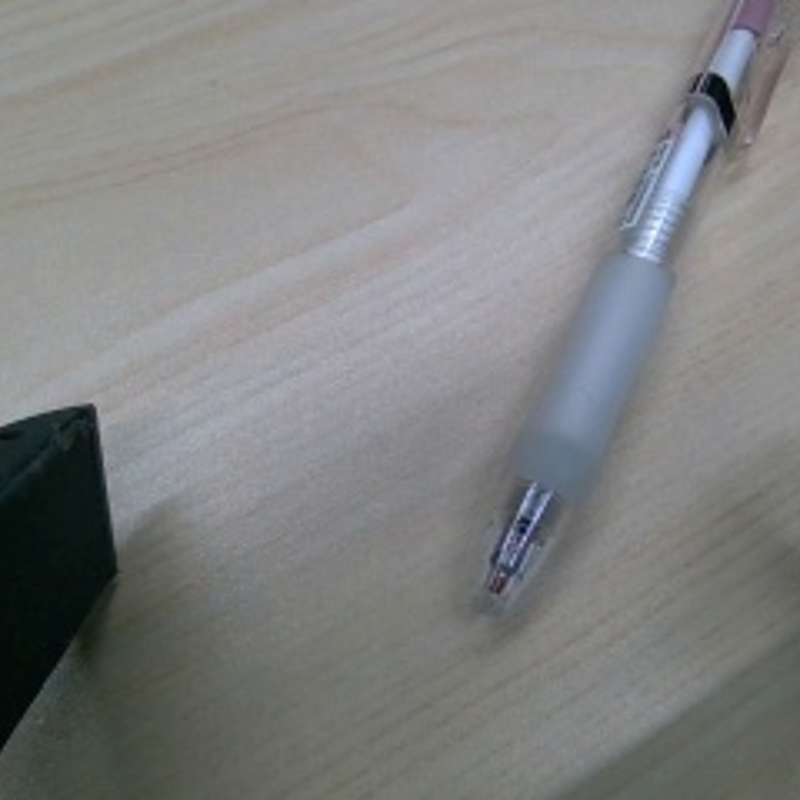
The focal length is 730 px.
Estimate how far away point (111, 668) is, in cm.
9.2
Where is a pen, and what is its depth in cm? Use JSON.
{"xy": [561, 445], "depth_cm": 9.4}
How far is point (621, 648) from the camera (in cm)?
9.2
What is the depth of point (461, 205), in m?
0.12
